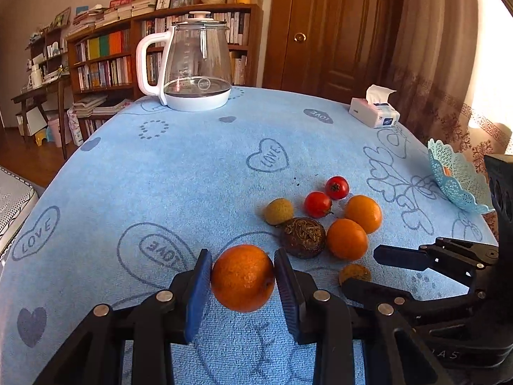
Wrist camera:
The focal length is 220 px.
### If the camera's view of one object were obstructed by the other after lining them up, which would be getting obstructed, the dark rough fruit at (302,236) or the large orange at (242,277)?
the dark rough fruit

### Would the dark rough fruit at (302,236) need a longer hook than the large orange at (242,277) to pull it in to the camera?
yes

